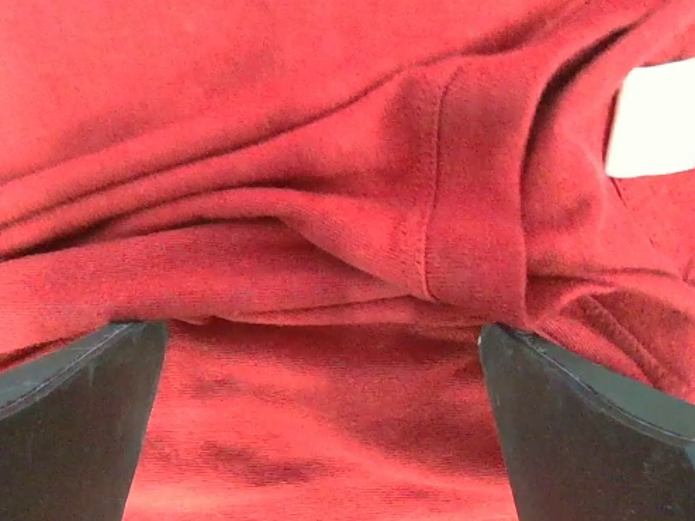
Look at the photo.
- the spot at column 322, row 65 depth estimate: 13.7 centimeters
- estimated depth of the spot at column 277, row 316: 14.3 centimeters
- the spot at column 78, row 456 camera depth: 9.9 centimeters
- estimated depth of the spot at column 137, row 196: 13.6 centimeters
- line length the spot at column 137, row 196 to the spot at column 277, row 316: 4.7 centimeters
